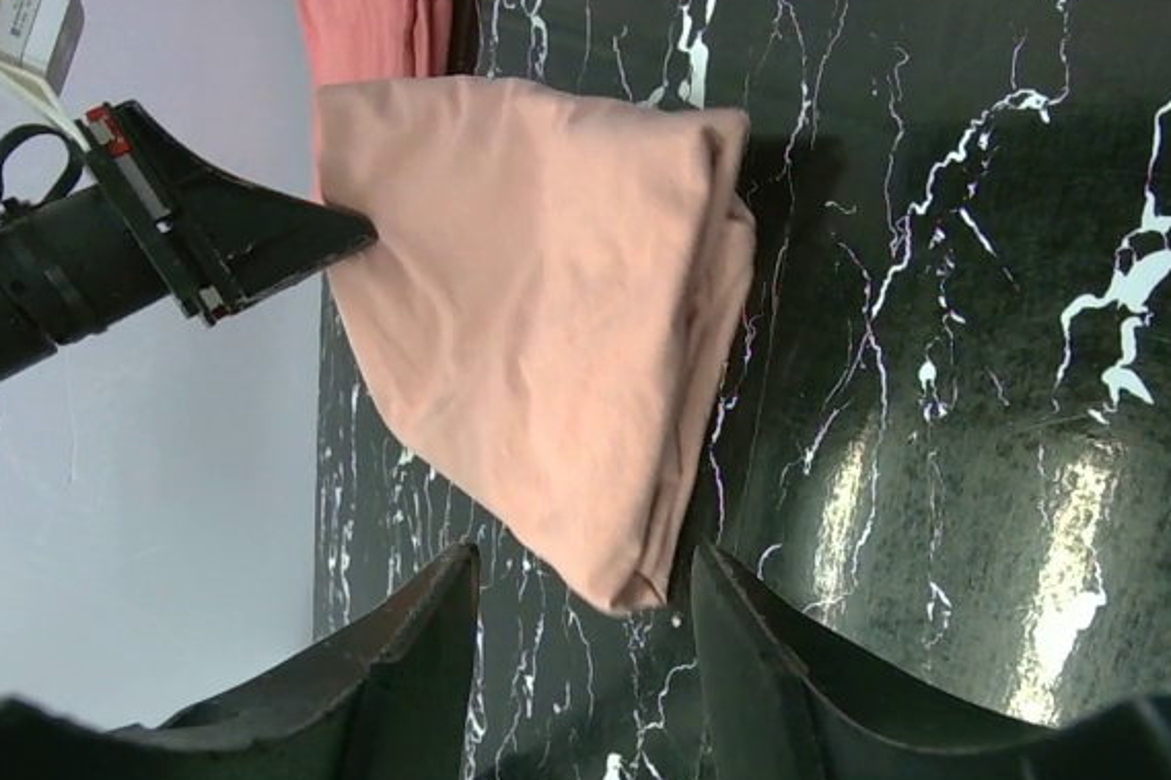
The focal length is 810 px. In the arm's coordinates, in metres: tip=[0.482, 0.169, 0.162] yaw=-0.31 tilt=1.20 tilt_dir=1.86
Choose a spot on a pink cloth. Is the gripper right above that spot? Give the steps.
Pink cloth: pixel (540, 307)
Going straight down, the gripper lands at: (1008, 520)
Error right in the image ≈ -0.190 m
Error up in the image ≈ 0.087 m
Image right, in the arm's axes = (cos(yaw), sin(yaw)) = (cos(-0.31), sin(-0.31)) = (0.952, -0.305)
Image up, in the arm's axes = (-sin(yaw), cos(yaw)) = (0.305, 0.952)
Move = error right · image right + error up · image up = -0.190 · (0.952, -0.305) + 0.087 · (0.305, 0.952) = (-0.154, 0.141) m
Goal = tip + move = (0.482, 0.169) + (-0.154, 0.141) = (0.328, 0.310) m
Length of the move = √((-0.154)² + 0.141²) = 0.209 m
Lined up (within 0.02 m)? 0.209 ≥ 0.02, so no
